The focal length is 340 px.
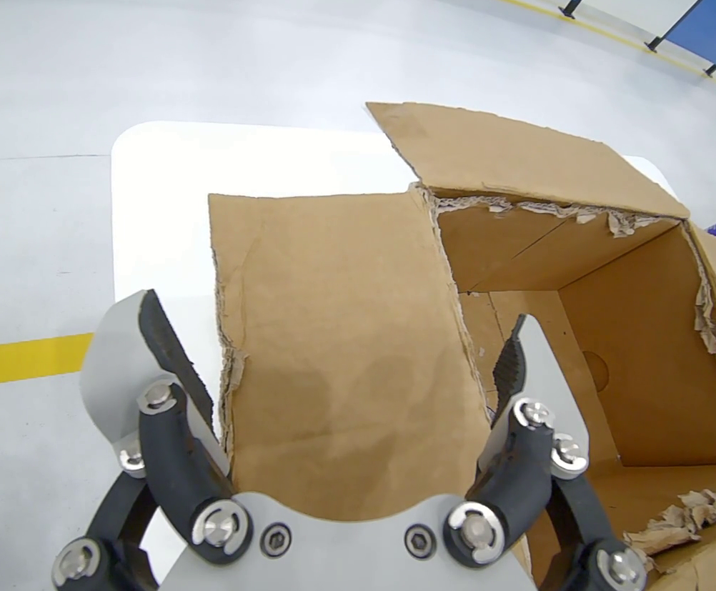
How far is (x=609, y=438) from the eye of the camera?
0.373 m

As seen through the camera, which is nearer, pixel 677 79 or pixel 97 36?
pixel 97 36

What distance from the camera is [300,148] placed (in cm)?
39.5

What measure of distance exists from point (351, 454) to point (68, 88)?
1602 mm

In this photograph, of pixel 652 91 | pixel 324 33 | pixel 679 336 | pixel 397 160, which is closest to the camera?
pixel 679 336

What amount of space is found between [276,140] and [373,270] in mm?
293

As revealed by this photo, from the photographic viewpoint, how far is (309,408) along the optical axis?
5.12 inches

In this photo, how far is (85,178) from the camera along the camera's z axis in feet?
3.262

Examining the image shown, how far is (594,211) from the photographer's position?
0.268 m

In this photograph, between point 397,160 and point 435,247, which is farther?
point 397,160

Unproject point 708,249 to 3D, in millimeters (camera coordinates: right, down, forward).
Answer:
(330, -43, 313)

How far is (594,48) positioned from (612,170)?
3.506m

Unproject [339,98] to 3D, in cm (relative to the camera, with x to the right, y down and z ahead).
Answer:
(-8.4, -87.4, 151.0)

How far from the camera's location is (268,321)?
13.9cm

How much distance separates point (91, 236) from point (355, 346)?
1.110m

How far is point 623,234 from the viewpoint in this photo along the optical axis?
31.5 cm

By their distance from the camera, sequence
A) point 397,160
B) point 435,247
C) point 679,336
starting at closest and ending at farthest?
point 435,247 < point 679,336 < point 397,160

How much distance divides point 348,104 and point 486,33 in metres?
1.429

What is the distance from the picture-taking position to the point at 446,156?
0.226 meters

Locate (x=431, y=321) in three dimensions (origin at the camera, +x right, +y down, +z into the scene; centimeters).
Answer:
(3.5, 1.2, 16.4)

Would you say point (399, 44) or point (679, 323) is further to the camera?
point (399, 44)

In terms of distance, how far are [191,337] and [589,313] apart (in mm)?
433

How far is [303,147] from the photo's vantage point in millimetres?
397
